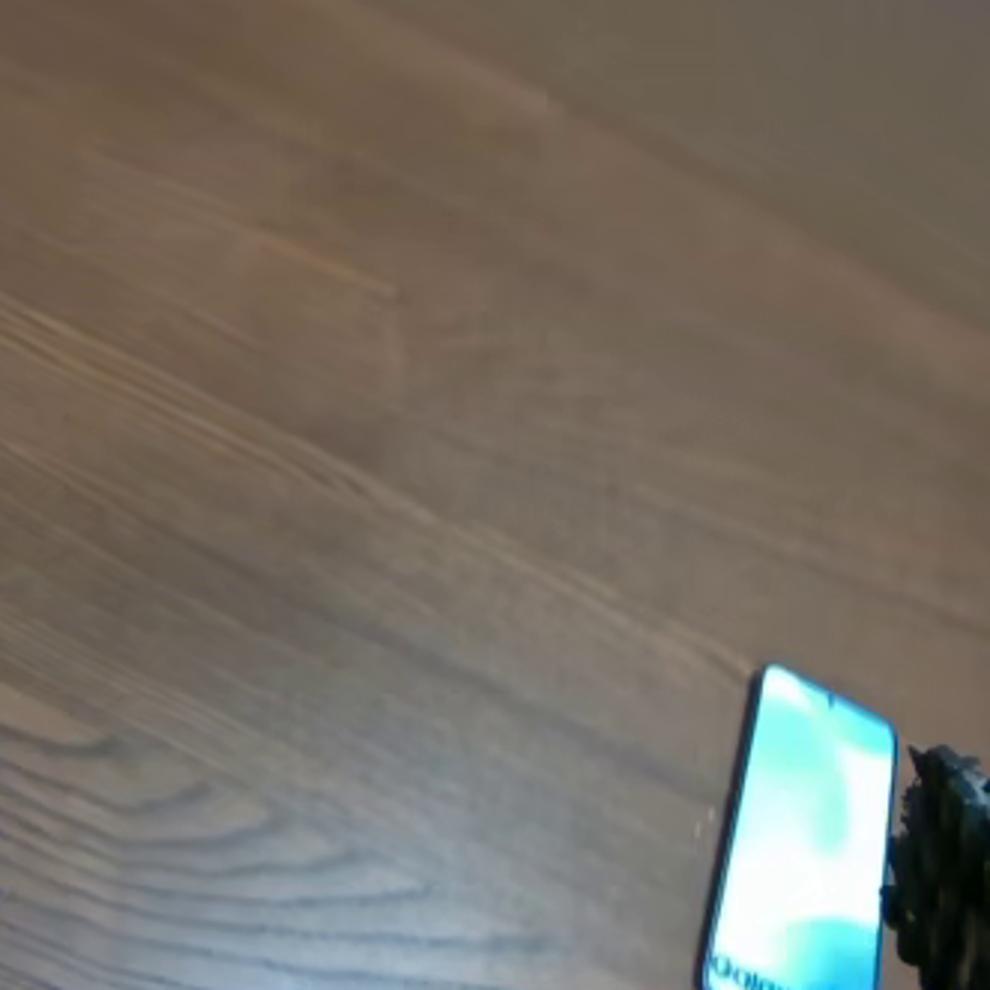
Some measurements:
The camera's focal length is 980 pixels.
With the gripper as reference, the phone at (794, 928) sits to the right.
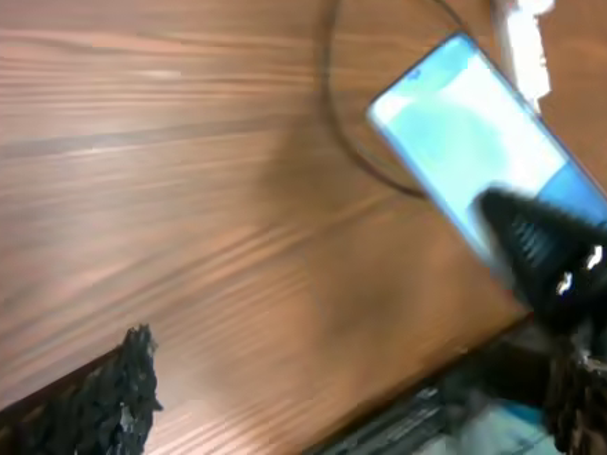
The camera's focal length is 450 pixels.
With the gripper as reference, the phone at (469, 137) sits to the right.
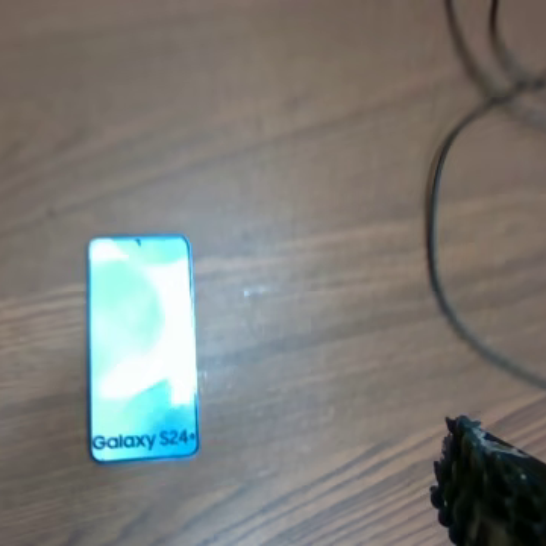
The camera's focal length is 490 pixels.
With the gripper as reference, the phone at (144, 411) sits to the left.
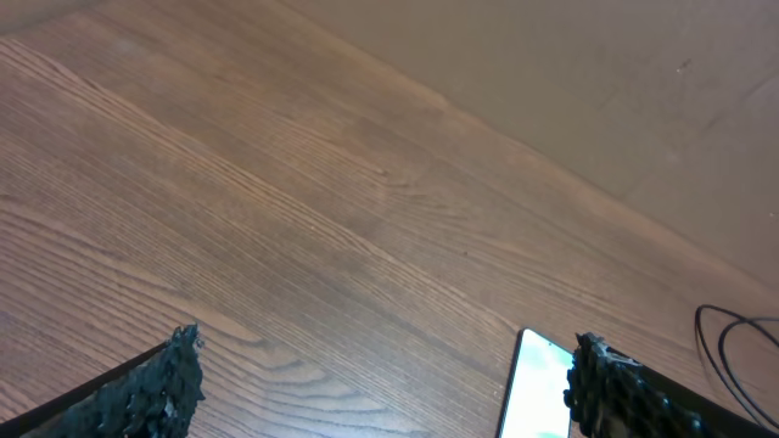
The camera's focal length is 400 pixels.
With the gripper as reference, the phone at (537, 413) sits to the right.
